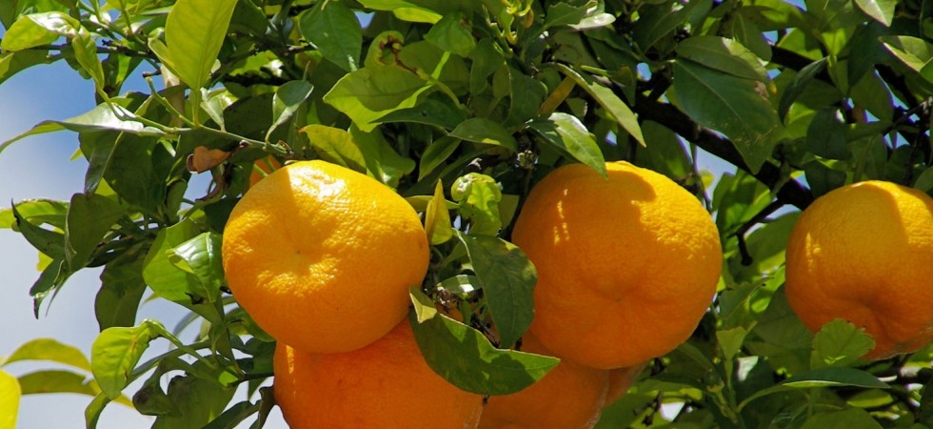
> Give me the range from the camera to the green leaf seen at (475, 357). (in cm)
58.2 cm.
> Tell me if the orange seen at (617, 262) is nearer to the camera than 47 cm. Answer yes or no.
No.
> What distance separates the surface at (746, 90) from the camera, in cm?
69.3 cm.
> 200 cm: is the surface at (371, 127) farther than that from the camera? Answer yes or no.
No.
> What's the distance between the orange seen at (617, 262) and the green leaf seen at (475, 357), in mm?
75 mm.
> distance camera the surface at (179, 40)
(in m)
0.610 m.
